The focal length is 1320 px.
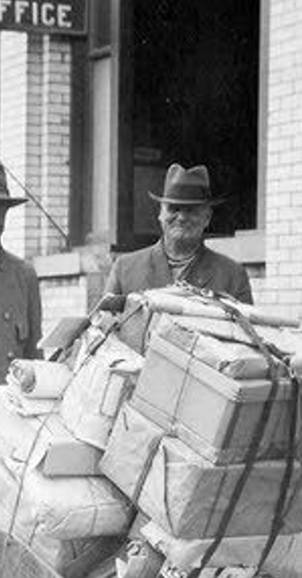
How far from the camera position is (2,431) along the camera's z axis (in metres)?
4.30

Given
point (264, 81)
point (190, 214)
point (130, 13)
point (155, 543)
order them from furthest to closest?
point (130, 13) → point (264, 81) → point (190, 214) → point (155, 543)

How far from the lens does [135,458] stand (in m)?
3.77

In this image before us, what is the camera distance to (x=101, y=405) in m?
3.97

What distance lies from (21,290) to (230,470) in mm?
1887

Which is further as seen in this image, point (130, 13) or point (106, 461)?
point (130, 13)

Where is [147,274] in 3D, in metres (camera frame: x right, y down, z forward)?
(-0.01, -0.06, 5.80)

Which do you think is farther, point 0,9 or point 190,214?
point 0,9

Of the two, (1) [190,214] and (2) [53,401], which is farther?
(1) [190,214]

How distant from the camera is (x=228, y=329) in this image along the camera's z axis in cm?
380

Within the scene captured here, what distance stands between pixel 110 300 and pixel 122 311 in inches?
2.4

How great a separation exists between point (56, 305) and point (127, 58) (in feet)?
5.96

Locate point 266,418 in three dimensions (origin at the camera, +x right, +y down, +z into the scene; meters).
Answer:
(0.32, 0.35, 3.60)

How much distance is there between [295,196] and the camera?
7224 millimetres

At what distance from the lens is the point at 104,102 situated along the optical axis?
9.71 meters

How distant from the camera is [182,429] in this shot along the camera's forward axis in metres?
3.66

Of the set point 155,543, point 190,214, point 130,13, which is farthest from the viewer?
point 130,13

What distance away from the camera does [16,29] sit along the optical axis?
8.94m

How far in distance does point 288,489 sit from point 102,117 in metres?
6.29

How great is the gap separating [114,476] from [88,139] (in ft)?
20.5

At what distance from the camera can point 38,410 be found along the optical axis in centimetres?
419

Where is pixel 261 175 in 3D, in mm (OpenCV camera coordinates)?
(649, -659, 7858)

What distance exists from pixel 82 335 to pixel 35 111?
565cm
